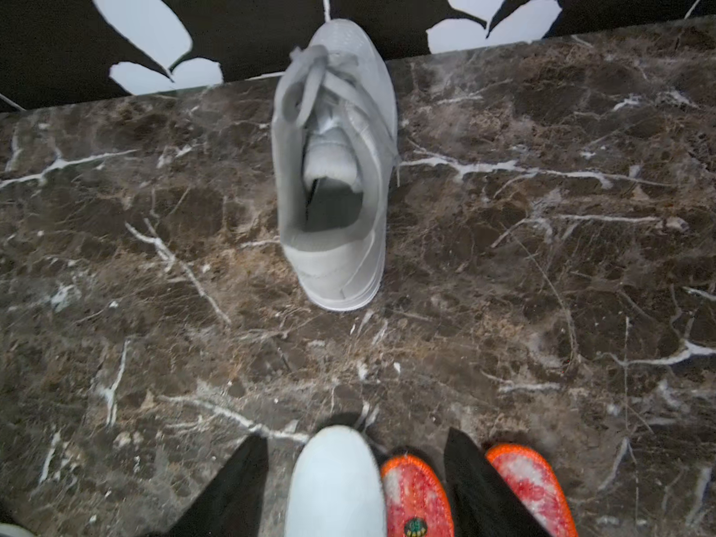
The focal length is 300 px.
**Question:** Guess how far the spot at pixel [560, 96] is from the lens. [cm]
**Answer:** 32.6 centimetres

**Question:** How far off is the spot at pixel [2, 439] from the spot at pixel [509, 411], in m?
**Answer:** 0.459 metres

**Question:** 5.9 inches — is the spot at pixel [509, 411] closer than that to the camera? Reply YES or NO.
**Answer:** NO

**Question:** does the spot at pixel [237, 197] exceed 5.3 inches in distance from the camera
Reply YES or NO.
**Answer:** YES

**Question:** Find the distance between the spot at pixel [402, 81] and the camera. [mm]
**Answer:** 349 millimetres

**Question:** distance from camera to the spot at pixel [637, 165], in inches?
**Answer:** 11.7 inches

